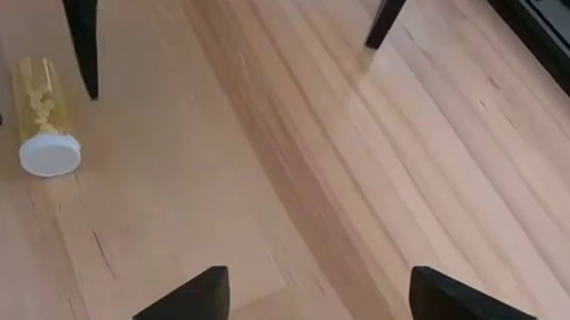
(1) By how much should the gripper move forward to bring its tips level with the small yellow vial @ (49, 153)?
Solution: 4.2 inches.
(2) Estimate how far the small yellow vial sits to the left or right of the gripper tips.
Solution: 4.9 inches left.
